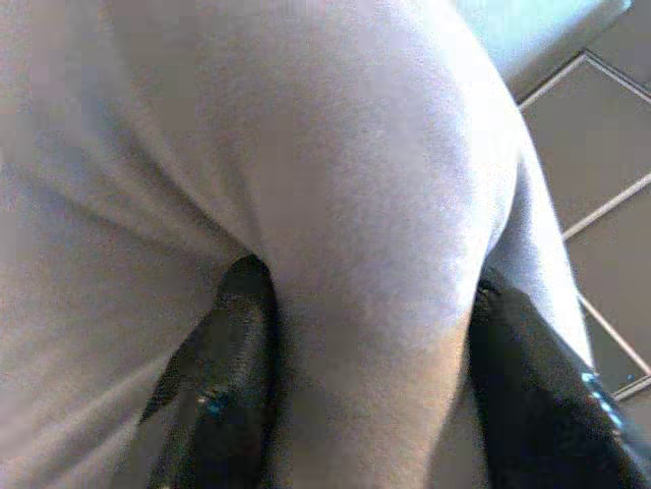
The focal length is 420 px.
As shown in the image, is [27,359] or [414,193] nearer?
[414,193]

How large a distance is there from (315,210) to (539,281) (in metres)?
0.057

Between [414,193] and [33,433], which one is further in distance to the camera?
[33,433]

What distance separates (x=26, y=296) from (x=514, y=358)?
0.364 ft

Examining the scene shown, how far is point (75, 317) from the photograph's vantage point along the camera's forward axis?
0.102 m

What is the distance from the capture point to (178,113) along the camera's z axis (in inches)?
3.06

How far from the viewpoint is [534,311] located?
73 millimetres

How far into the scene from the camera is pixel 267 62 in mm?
68

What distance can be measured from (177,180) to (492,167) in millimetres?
62

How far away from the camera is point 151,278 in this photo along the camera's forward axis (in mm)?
100

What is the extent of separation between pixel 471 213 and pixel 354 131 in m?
0.024

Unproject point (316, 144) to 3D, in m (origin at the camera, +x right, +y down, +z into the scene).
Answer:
(-0.002, -0.016, 0.067)

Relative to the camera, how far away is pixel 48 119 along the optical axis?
92 mm

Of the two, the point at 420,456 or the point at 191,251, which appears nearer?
the point at 420,456

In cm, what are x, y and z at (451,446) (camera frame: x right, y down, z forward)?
(2.0, 3.4, 6.9)

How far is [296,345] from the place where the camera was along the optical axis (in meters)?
0.074

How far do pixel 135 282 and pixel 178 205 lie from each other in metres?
0.026

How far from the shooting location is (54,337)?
10.1 cm

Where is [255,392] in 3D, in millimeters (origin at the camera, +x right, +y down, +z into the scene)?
(-12, 24, 68)

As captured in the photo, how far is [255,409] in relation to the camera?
0.069 metres
